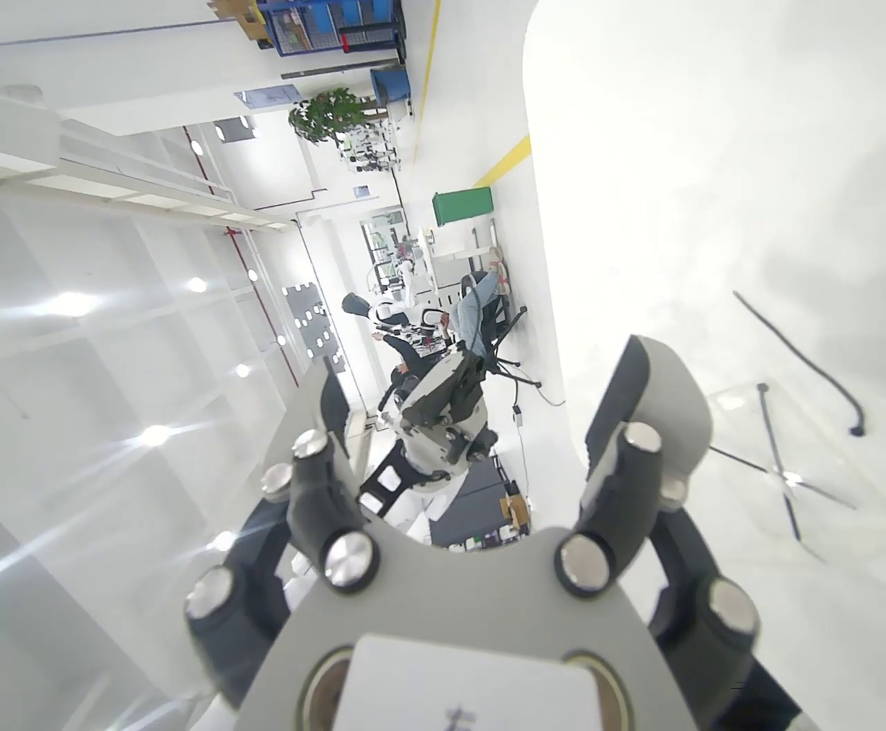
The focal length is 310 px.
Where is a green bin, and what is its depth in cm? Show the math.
Location: (459, 204)
Edges: (434, 211), (491, 198)
Span in pixels = √((491 − 434)² + (211 − 198)²) = 58 px
Real span ≈ 47.9 cm
Distance from the camera = focal length × real span ÷ span in pixels = 310 × 47.9 ÷ 58 = 256.0 cm
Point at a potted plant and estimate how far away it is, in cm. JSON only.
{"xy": [324, 115], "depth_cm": 438.1}
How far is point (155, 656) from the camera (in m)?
3.248
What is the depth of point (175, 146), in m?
5.223
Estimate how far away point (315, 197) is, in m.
6.234
